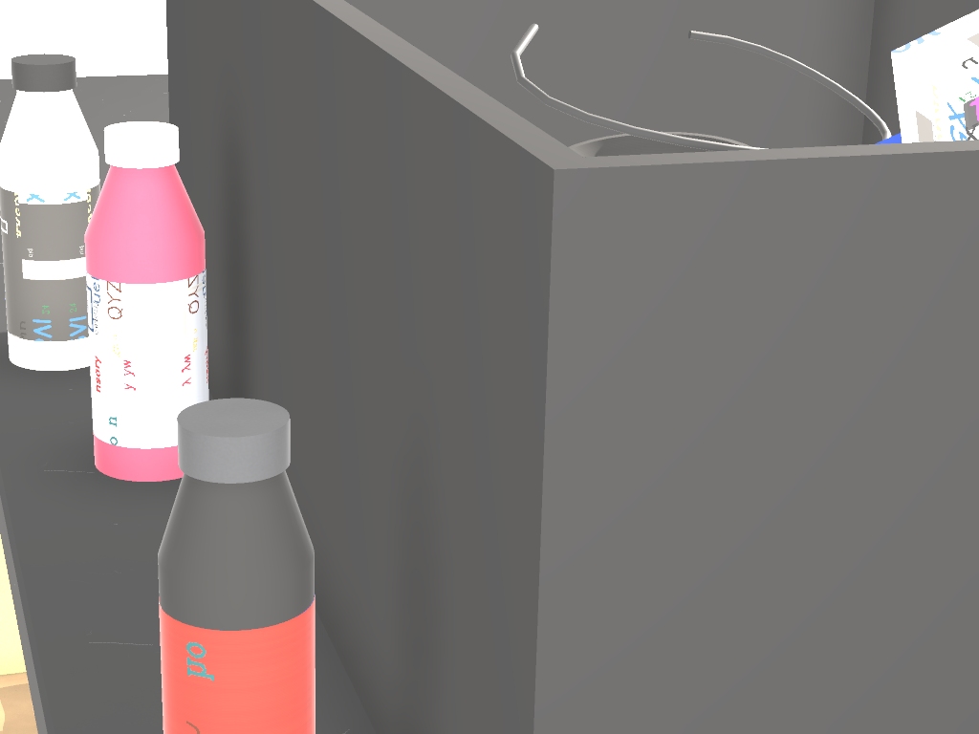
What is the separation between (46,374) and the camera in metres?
0.936

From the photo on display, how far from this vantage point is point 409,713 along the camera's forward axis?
0.572 meters

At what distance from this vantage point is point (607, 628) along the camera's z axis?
44.9 cm

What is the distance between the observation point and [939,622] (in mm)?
477

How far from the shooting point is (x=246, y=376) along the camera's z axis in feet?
2.668

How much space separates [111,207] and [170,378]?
0.075 m

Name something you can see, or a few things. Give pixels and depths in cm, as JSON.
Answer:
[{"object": "bottle", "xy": [236, 579], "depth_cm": 51.0}]

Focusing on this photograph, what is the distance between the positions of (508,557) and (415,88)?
13.2 cm

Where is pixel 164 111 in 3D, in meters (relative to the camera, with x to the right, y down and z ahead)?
(-0.258, -0.203, 1.535)

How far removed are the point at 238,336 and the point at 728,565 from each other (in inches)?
16.15

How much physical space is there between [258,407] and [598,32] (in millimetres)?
552

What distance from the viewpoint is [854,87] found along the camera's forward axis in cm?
108.3

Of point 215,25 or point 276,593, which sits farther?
point 215,25

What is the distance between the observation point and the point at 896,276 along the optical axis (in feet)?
1.449

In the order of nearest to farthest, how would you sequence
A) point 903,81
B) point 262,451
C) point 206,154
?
1. point 262,451
2. point 903,81
3. point 206,154

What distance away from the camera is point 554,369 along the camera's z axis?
16.69 inches

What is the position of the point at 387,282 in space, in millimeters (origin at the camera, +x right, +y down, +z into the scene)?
(-30, -25, 559)

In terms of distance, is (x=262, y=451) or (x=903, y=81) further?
(x=903, y=81)
